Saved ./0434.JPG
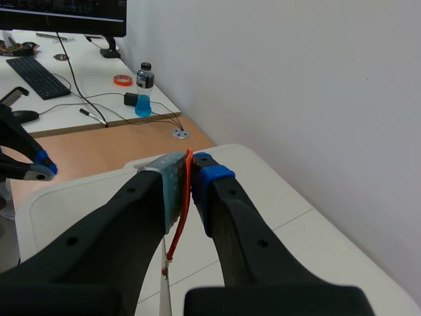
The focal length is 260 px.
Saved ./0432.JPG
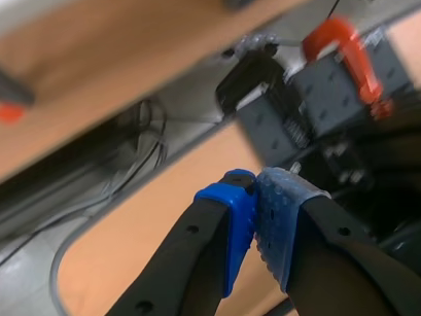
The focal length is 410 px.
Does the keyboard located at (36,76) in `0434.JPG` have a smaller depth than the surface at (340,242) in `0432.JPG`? No.
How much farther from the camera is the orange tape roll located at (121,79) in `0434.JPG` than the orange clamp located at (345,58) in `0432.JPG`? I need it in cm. 87.6 centimetres.
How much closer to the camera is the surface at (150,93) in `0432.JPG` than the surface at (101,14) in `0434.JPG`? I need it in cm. 76.7 centimetres.
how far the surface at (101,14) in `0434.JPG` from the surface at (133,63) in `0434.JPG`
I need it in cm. 35.6 centimetres.
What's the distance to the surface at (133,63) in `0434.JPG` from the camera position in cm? 153.3 centimetres.
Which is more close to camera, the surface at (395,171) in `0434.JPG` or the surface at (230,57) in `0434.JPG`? The surface at (395,171) in `0434.JPG`.
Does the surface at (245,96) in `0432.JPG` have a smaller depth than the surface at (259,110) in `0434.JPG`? Yes.
